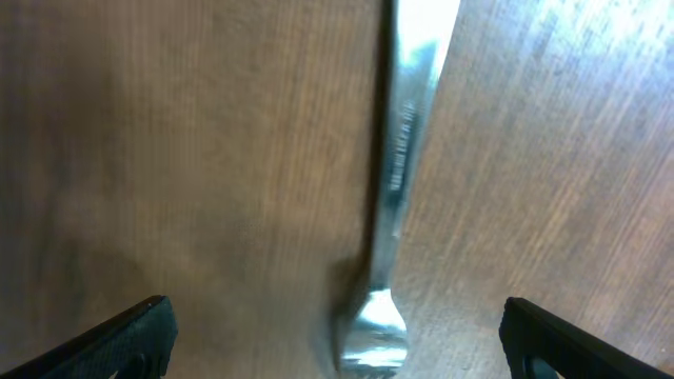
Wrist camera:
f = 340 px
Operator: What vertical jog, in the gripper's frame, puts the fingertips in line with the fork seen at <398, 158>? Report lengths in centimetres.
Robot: up 3.1 centimetres
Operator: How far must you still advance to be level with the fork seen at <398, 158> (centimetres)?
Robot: 4.2 centimetres
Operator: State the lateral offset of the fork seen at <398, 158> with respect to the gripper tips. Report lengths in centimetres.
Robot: right 2.2 centimetres
